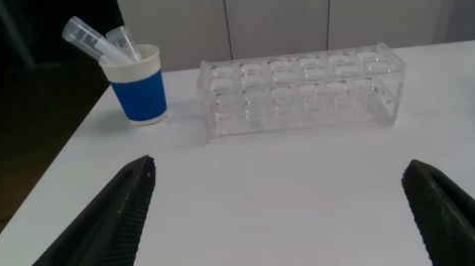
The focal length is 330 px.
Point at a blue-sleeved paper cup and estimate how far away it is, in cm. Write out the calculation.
Pixel: (134, 79)
Edge pixels: (116, 93), (162, 79)
Size in pixels = √((162 − 116)² + (93 − 79)²) = 48 px
Actual size ≈ 6.2 cm
Distance from the camera = focal length × actual size / size in pixels = 330 × 6.2 / 48 = 42.6 cm
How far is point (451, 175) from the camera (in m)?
0.329
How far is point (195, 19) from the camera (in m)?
1.200
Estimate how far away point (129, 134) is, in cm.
45.0
